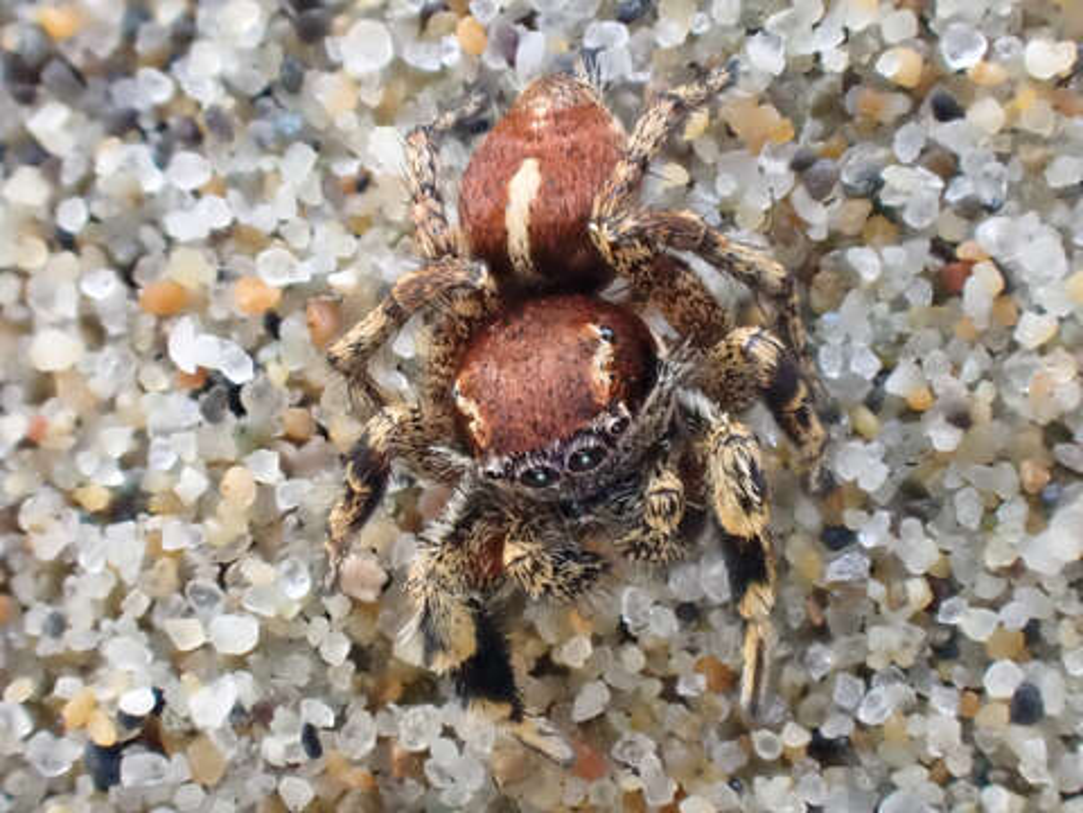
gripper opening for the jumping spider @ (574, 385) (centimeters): 0.8
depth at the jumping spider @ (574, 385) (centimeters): 2.9
